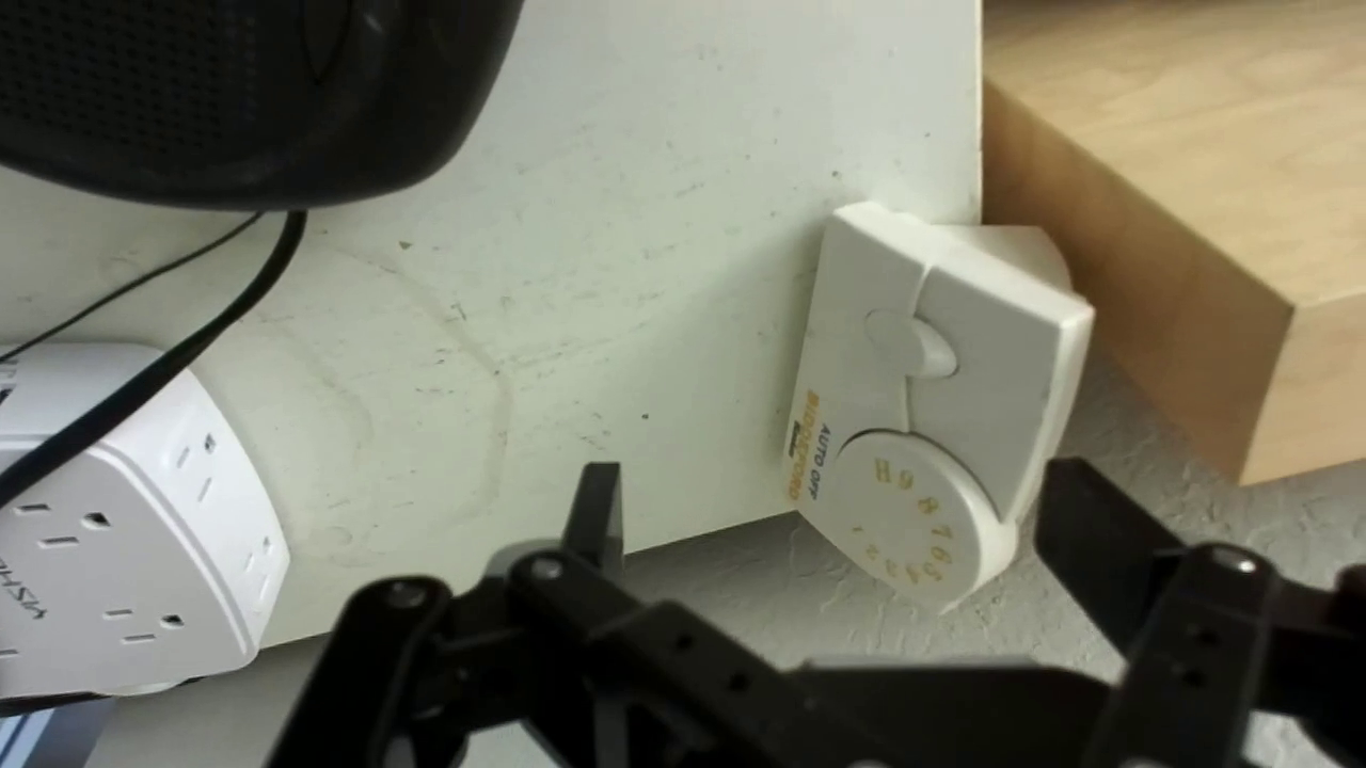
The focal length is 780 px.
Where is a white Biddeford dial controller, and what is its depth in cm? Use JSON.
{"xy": [943, 405], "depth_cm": 20.2}
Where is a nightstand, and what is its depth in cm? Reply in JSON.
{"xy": [641, 267], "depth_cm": 22.1}
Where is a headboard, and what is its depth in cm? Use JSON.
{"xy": [1259, 181], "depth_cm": 17.6}
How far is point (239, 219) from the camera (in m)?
0.198
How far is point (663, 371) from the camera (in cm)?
24.7
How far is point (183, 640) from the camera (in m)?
0.235
